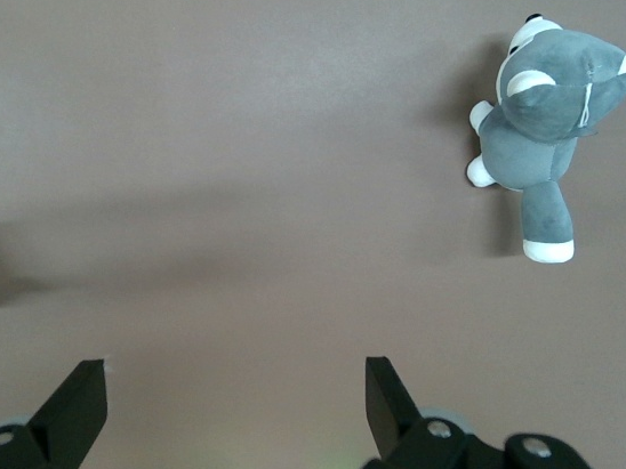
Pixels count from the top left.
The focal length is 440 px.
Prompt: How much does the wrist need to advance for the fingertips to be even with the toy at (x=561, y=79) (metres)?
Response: 0.277 metres

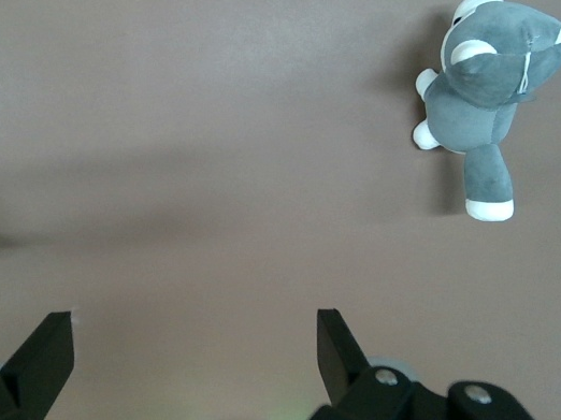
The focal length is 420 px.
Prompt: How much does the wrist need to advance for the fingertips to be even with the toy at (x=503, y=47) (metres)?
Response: 0.277 metres

